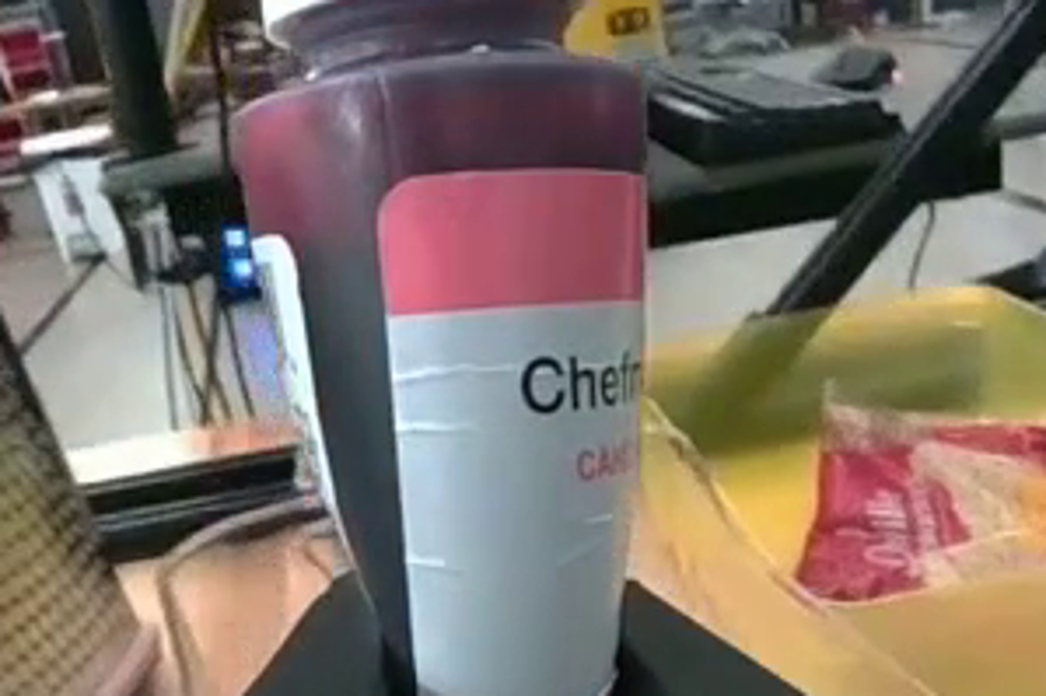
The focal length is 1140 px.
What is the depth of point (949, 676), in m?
0.33
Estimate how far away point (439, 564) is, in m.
0.08
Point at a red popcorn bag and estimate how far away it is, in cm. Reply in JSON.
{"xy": [953, 494], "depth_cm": 44.4}
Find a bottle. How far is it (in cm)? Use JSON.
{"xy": [439, 162], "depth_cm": 7.8}
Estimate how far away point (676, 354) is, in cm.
55.0
